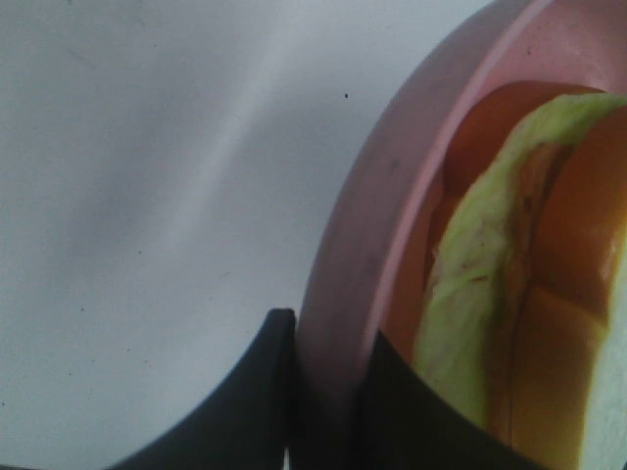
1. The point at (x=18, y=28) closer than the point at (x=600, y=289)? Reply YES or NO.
NO
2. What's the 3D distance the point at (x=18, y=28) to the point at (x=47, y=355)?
0.141 m
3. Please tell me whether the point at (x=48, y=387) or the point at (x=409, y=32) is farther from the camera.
the point at (x=409, y=32)
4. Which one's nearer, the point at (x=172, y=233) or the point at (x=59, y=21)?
the point at (x=59, y=21)
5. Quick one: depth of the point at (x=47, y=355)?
0.224 m
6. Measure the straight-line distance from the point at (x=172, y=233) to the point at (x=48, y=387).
0.089 m
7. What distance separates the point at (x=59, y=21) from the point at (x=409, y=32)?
0.232 m
